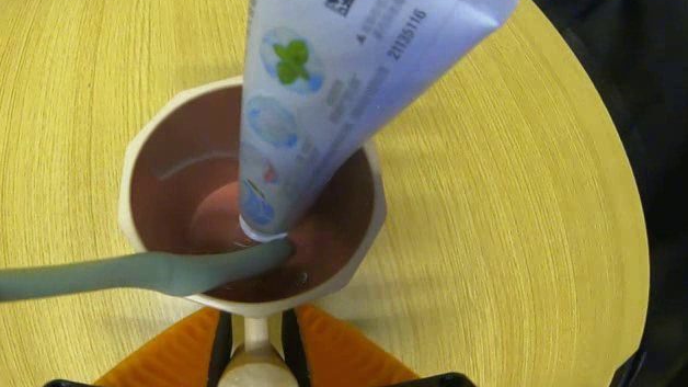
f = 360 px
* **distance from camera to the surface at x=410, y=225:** 0.237 m.
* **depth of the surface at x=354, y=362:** 0.098 m.
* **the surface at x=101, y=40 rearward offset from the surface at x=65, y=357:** 0.068 m.
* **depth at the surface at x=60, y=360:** 0.165 m.
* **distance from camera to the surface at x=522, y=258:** 0.245 m.
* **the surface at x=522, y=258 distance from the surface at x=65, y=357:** 0.348 m.
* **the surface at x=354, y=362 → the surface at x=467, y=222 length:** 0.173 m.
